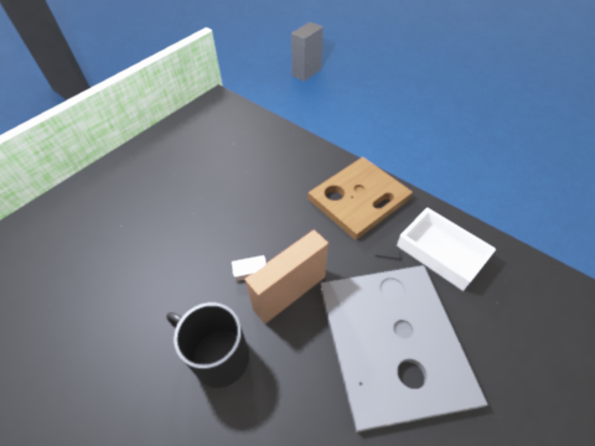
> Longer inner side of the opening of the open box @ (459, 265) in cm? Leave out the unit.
12
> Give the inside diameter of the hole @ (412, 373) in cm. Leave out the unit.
4
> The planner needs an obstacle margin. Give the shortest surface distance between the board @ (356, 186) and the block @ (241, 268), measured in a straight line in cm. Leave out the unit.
15
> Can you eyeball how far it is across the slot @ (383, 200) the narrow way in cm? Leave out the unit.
2
